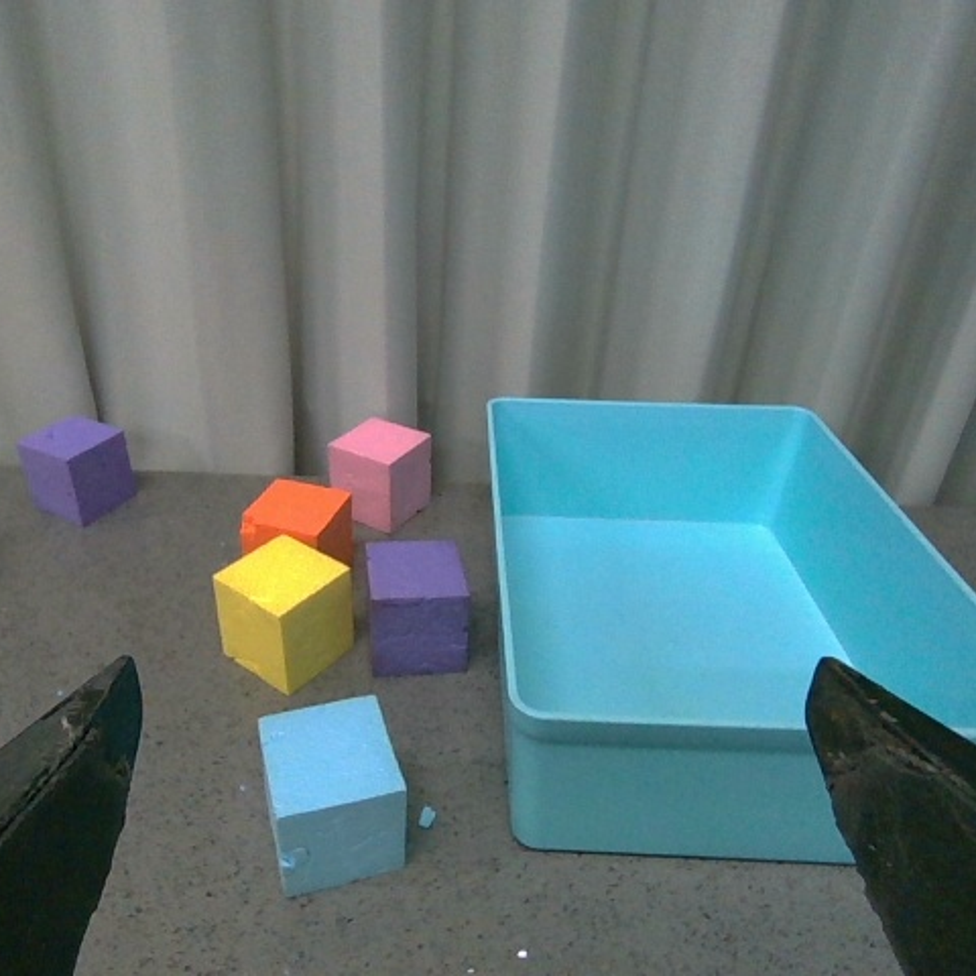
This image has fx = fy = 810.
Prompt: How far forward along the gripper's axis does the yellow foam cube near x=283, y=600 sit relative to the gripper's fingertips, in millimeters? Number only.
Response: 292

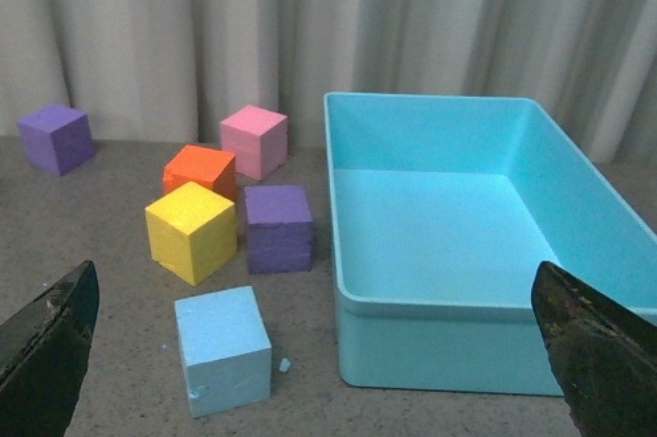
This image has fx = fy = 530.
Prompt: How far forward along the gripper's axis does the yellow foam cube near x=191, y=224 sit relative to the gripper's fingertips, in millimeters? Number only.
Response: 287

